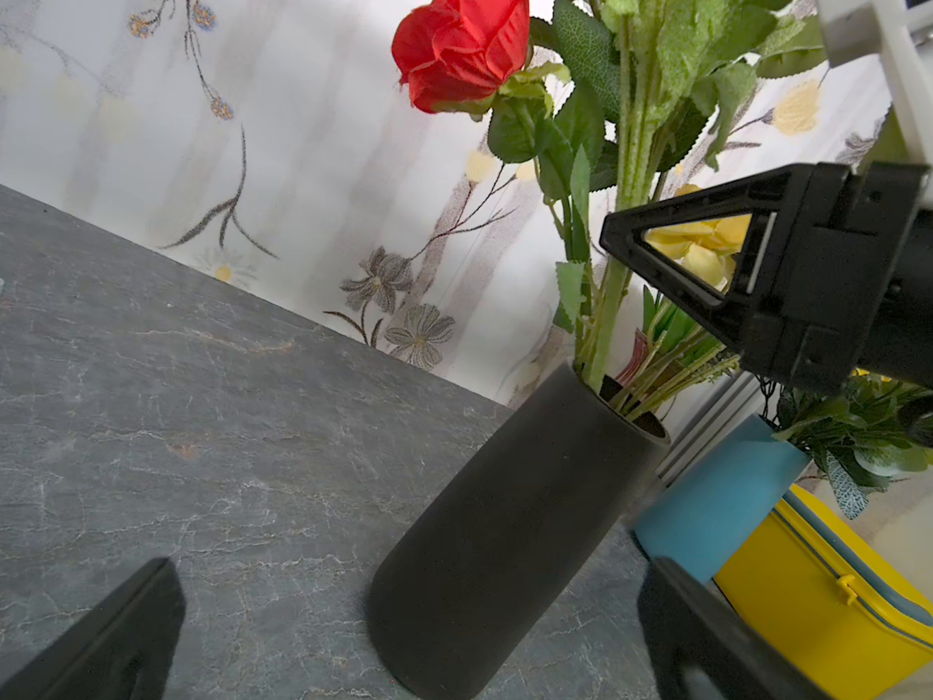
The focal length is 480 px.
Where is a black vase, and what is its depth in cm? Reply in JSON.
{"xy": [507, 541], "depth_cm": 25.7}
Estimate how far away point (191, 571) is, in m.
0.276
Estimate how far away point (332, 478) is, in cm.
40.4
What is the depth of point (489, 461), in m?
0.276
